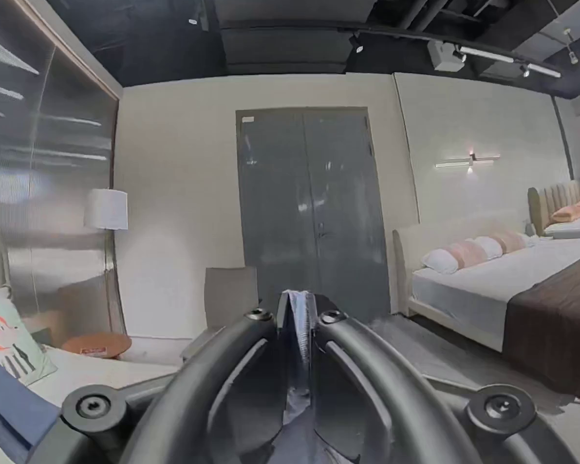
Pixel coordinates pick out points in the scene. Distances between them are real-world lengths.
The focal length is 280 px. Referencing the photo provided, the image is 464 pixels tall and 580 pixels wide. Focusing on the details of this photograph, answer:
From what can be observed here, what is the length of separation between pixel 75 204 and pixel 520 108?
5.769 metres

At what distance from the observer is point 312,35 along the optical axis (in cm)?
208.3

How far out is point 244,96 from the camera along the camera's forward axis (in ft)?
8.814

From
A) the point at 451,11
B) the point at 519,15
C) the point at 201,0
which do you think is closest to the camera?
the point at 201,0

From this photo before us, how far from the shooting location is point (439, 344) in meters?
1.963

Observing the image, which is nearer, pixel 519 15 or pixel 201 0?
pixel 201 0

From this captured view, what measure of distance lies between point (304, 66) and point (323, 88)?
1.104 feet

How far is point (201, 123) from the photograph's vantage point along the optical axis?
8.705 feet

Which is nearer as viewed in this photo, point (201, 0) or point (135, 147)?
point (201, 0)

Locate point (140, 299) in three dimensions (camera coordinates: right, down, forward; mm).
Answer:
(-1507, 742, 2552)

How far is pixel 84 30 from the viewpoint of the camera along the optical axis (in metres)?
2.327

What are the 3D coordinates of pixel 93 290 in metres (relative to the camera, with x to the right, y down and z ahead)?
(-1.739, 0.602, 2.081)

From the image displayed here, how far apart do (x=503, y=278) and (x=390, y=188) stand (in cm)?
153.4

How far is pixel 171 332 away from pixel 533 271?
3220mm

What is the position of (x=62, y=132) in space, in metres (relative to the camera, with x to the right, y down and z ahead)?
(-1.891, -0.696, 1.676)

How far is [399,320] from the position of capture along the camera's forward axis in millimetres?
2683

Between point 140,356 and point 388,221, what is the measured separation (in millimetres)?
2760

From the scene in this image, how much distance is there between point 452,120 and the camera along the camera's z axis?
288.0cm

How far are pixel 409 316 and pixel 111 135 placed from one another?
146.53 inches

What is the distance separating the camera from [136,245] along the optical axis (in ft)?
8.428

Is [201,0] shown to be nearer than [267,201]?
Yes

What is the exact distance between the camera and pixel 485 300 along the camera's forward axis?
4.962 feet

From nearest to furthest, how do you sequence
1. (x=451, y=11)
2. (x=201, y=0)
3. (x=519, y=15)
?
(x=201, y=0)
(x=519, y=15)
(x=451, y=11)
